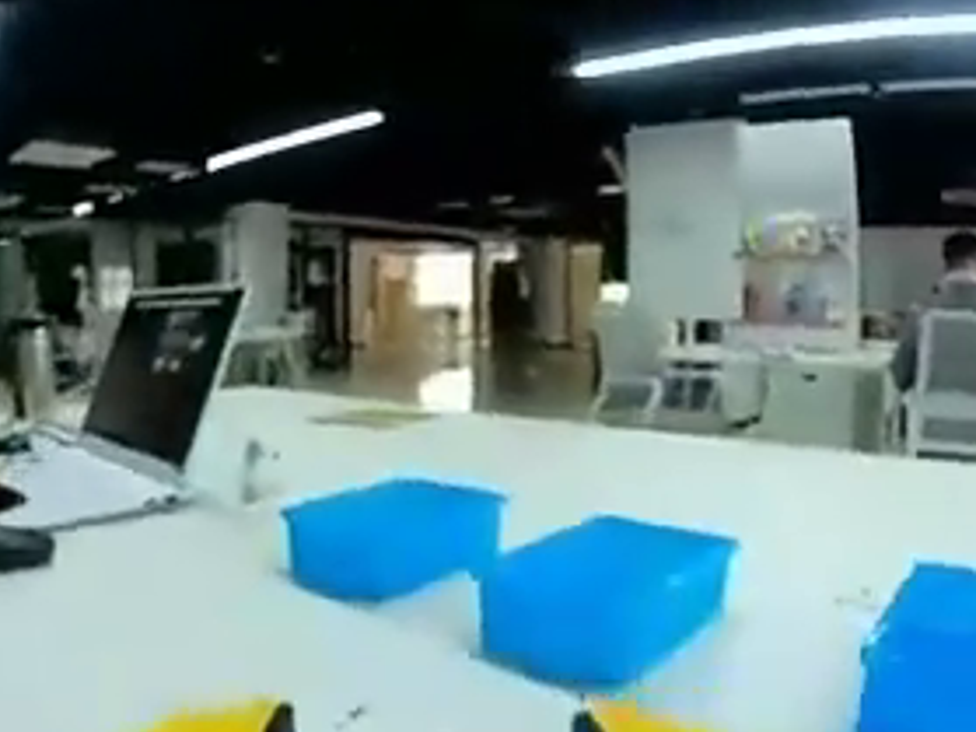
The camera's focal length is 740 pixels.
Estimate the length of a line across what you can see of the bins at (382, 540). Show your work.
Physical size ~ 18.2 cm
Opposite edges: (286, 560), (502, 517)
Apparent size = sqrt((502 - 286)**2 + (560 - 517)**2) = 220 px
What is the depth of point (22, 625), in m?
0.438
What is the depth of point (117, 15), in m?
3.468
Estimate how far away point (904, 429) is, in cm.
244.3
